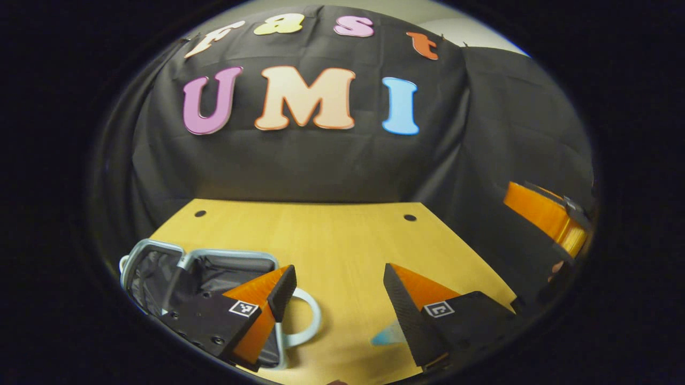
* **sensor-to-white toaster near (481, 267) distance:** No white toaster in this image
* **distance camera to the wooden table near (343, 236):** 18.8 inches
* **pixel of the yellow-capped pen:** No yellow-capped pen in this image
